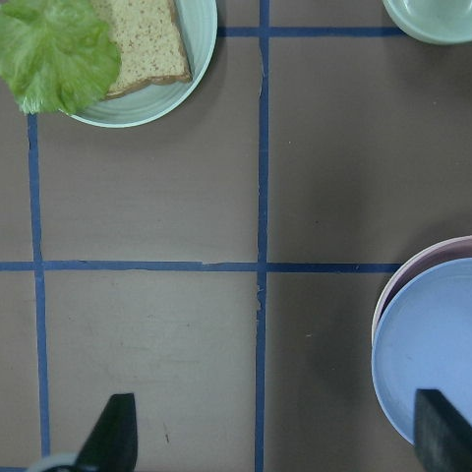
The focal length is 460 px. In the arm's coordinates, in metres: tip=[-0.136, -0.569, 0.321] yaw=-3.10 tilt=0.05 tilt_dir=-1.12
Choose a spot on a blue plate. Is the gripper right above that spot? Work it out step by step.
Blue plate: at (464, 331)
Spot straight below the gripper: (257, 271)
Offset right in the image ≈ 0.218 m
Offset up in the image ≈ -0.068 m
Image right, in the arm's axes = (cos(yaw), sin(yaw)) = (cos(-3.10), sin(-3.10)) = (-0.999, -0.042)
Image up, in the arm's axes = (-sin(yaw), cos(yaw)) = (0.042, -0.999)
Move = offset right × image right + offset up × image up = 0.218 × (-0.999, -0.042) + (-0.068) × (0.042, -0.999) = (-0.221, 0.059) m
Target = tip + move = (-0.136, -0.569) + (-0.221, 0.059) = (-0.357, -0.510) m
Distance to move = √((-0.221)² + 0.059²) = 0.229 m
Lined up (within 0.02 m)? 0.229 ≥ 0.02, so no
